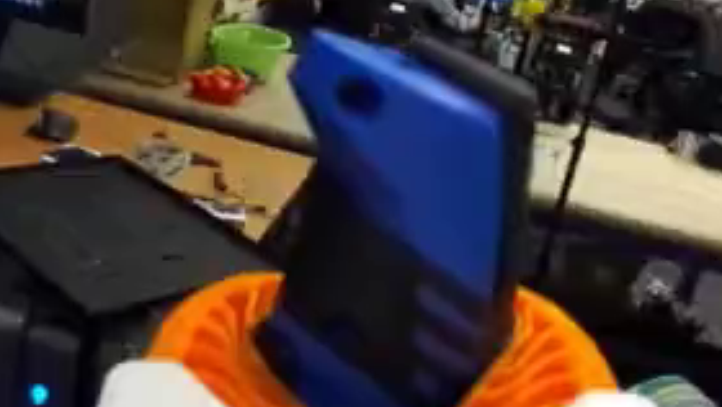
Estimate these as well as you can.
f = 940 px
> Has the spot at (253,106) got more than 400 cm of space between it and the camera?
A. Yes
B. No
B
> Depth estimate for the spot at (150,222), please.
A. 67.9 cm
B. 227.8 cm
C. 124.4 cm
C
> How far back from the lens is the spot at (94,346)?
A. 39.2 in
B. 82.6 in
A
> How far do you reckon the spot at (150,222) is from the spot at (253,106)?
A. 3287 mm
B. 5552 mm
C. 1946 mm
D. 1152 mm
D
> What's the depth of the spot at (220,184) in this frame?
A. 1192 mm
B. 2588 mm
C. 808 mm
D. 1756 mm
D
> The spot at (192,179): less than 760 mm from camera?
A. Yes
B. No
B
